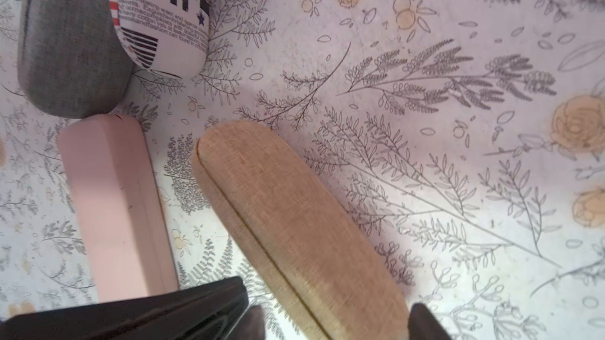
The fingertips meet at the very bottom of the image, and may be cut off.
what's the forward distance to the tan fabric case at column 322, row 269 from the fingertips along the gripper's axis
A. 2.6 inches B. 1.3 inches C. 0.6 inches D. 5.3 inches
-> B. 1.3 inches
